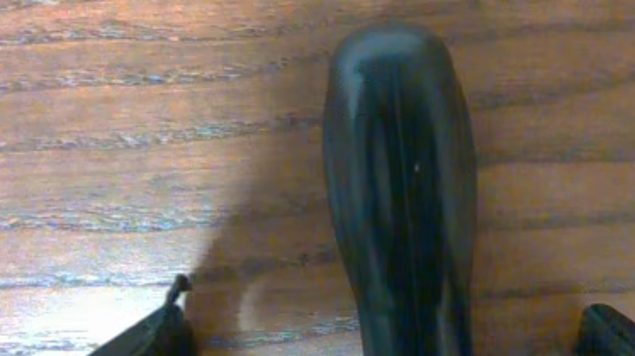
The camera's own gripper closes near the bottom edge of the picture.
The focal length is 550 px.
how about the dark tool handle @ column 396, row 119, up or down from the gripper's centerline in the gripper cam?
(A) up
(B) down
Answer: (A) up
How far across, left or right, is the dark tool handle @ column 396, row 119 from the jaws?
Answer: Right: 2 mm.
